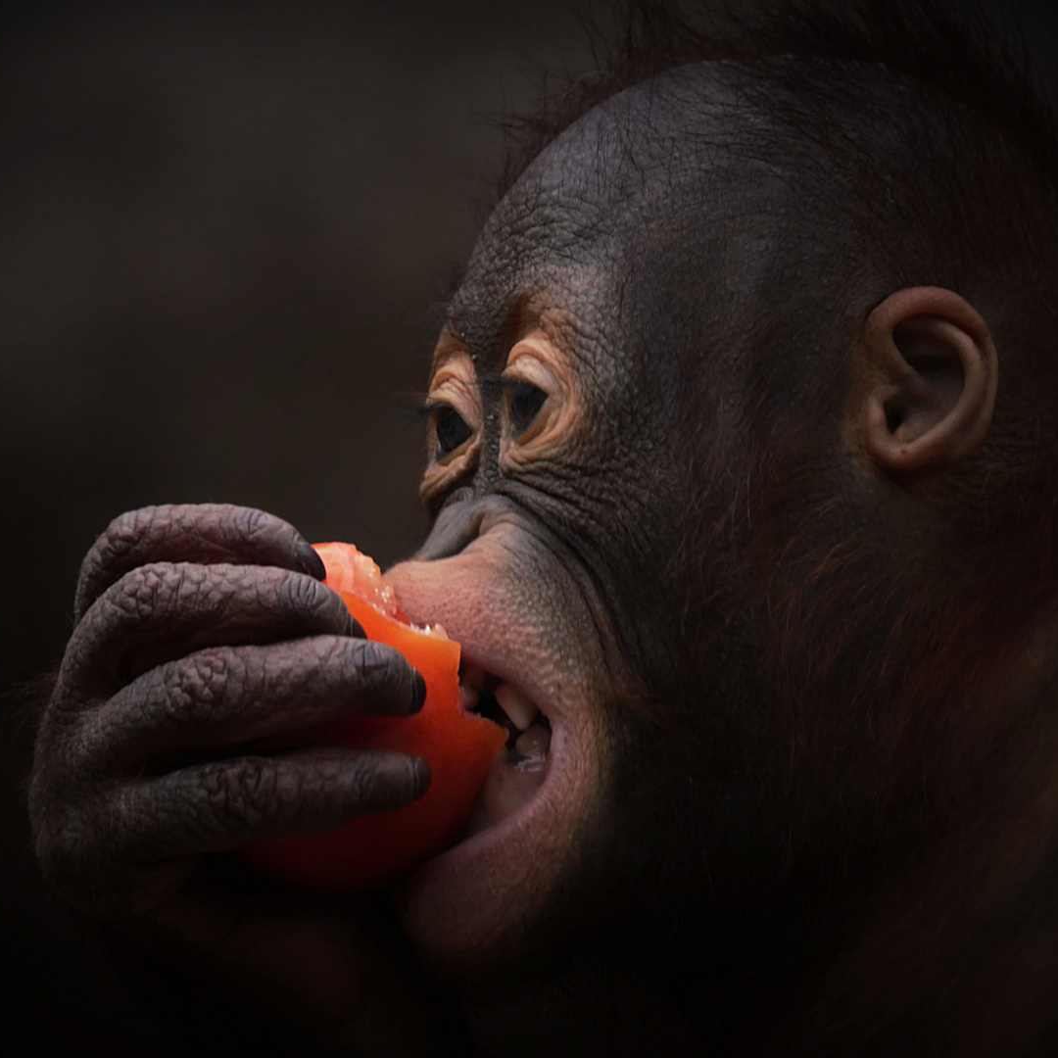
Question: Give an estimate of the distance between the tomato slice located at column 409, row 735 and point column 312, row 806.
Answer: 2.5 cm

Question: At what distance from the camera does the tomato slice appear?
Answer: 31.4 cm

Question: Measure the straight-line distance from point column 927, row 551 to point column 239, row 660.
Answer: 14.2 cm

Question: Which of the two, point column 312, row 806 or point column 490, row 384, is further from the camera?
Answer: point column 490, row 384

